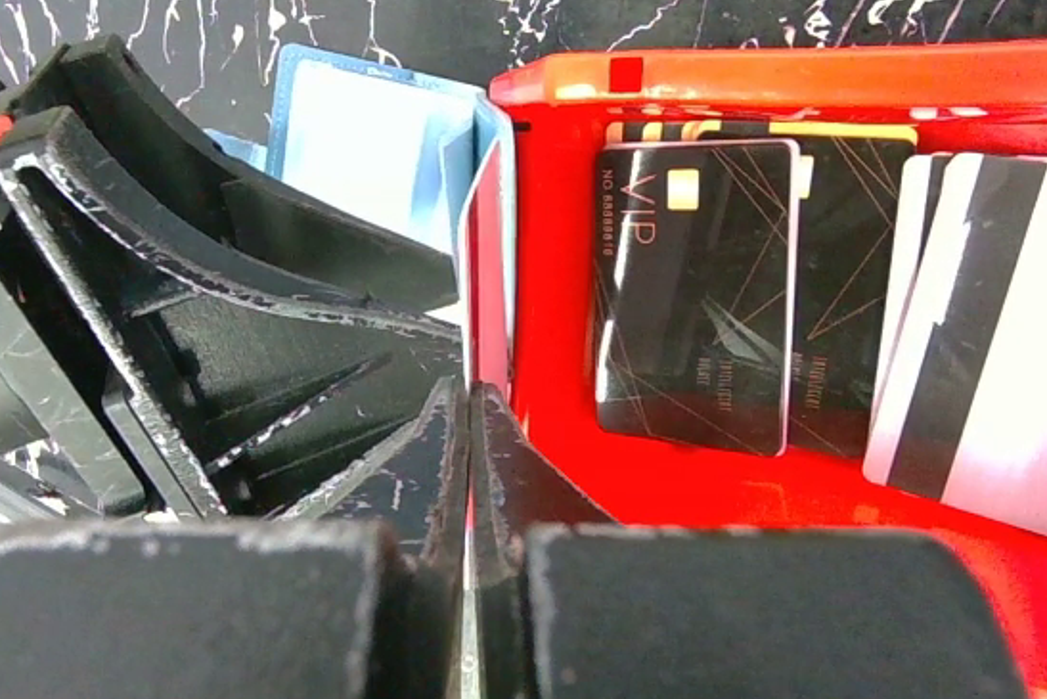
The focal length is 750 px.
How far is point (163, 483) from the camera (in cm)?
15.7
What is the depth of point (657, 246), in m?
0.213
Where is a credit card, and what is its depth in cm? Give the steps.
Position in the image: (695, 221)
Edges: (696, 144), (696, 443)
Apparent span = 443 - 144 = 299 px
True span ≈ 8.5 cm
Distance = focal length * true span / apparent span = 750 * 8.5 / 299 = 21.3 cm
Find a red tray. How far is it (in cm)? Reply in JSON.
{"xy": [973, 96], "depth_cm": 12.9}
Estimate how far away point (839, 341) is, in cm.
19.8
